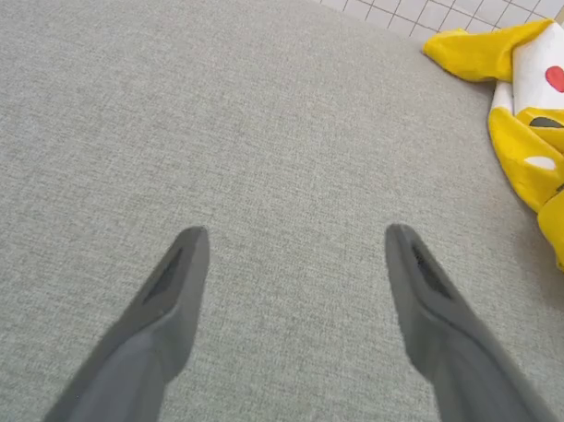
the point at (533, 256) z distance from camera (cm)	23
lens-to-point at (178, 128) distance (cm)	22
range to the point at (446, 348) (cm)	7
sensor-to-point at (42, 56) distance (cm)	24
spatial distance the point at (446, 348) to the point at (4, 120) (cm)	21
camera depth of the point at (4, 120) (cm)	20
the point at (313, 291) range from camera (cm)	18
